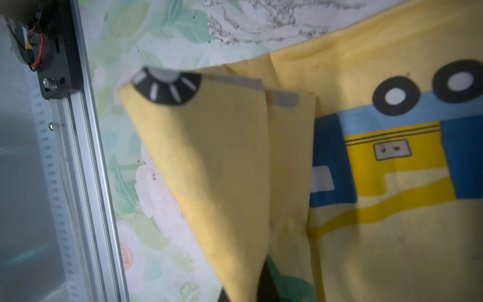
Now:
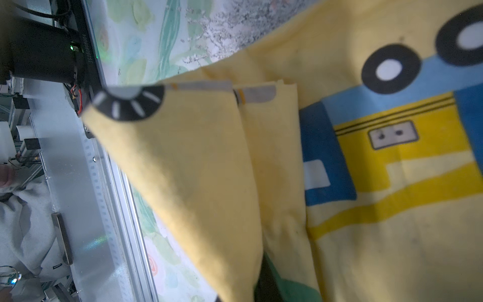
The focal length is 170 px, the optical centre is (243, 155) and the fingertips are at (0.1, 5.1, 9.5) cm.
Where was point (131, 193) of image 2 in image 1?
[105, 167]
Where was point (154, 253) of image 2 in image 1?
[131, 240]
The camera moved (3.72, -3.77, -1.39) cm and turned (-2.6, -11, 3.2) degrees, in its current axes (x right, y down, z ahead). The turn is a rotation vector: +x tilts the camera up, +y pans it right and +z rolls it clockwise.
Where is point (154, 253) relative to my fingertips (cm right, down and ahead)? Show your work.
Same point in image 1: (131, 240)
Lens distortion: small, but non-square pixels can throw off triangulation
Depth by eye ≈ 22.8 cm
Right of the camera ≈ -12.0 cm
Down from the camera ≈ 12.3 cm
From the fingertips = (right, down, depth) - fingertips = (-12.0, 12.3, 22.8) - (0.1, 5.1, 9.5) = (-12.1, 7.2, 13.3) cm
If I closed now, would that point be between the fingertips? no
